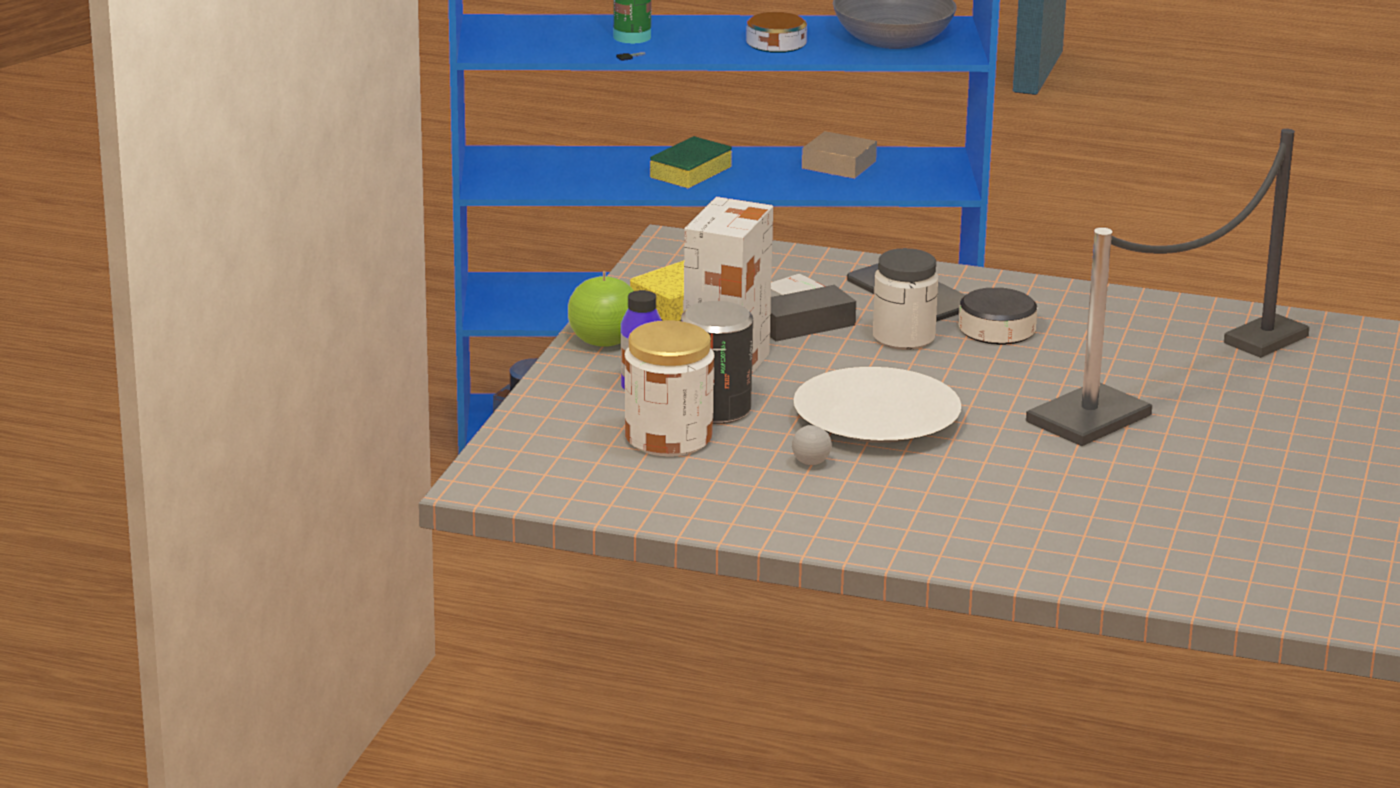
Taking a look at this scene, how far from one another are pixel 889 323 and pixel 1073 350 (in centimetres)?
20.5

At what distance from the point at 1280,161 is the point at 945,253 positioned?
6.542 ft

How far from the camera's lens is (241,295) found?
10.608ft

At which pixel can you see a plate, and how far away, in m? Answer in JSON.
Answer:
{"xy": [877, 403], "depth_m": 3.192}

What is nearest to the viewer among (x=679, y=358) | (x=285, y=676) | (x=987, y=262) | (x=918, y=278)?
(x=679, y=358)

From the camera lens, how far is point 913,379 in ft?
10.550

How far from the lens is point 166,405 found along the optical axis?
3.090 metres

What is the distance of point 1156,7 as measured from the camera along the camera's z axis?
6.452 metres

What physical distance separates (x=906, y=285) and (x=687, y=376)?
35.2 cm

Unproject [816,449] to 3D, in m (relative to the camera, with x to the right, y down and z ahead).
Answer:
(0.116, 0.055, 3.048)

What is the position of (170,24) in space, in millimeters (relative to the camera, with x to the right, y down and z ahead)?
(-516, -360, 2978)

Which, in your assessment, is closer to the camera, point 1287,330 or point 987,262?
point 1287,330

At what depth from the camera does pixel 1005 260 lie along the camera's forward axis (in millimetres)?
5214

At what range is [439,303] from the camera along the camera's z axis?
5018mm

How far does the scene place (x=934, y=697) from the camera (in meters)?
3.923

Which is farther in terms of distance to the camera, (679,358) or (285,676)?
(285,676)

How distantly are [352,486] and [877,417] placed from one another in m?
0.760

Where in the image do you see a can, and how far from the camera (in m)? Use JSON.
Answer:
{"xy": [997, 316], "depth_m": 3.323}

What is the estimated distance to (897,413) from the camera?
317.1 centimetres
